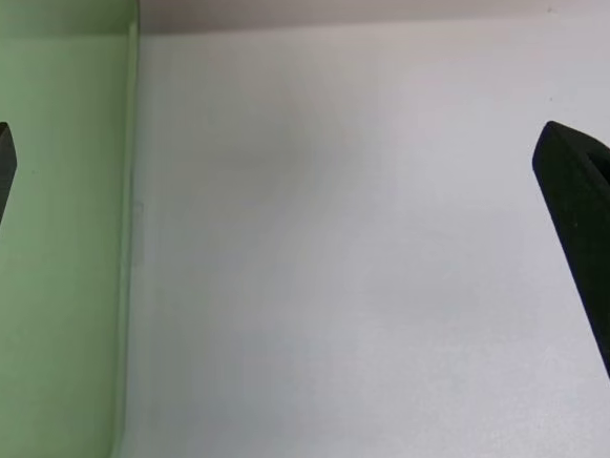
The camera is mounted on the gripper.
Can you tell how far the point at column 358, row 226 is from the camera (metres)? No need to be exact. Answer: 0.32m
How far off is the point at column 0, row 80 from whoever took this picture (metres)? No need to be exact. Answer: 0.33m
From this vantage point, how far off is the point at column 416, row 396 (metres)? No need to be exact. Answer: 0.31m
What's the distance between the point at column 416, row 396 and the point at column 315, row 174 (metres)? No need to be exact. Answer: 0.11m
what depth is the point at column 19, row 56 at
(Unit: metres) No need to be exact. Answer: 0.33m
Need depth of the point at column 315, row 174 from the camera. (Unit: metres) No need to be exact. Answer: 0.32m
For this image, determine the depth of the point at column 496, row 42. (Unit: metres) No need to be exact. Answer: 0.33m
